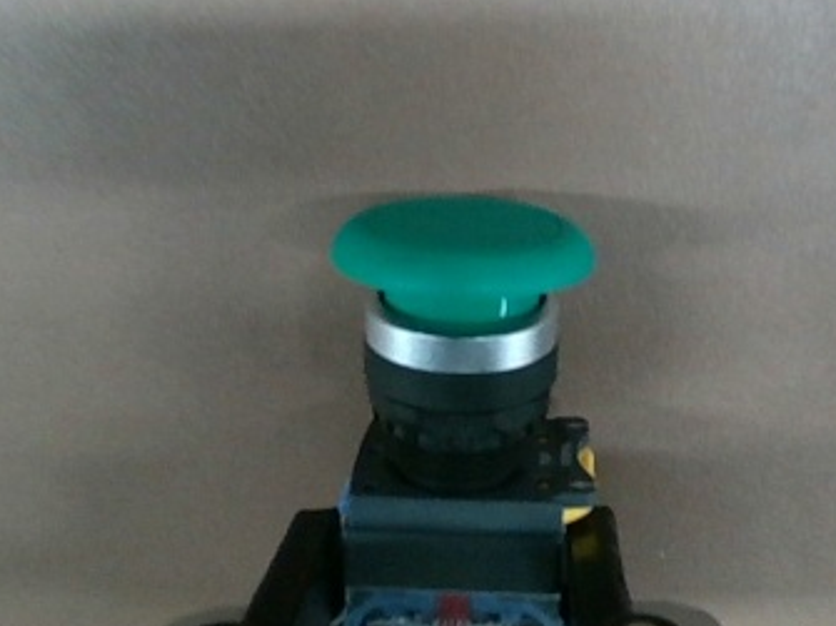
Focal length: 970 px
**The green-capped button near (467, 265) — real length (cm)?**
About 3.8 cm

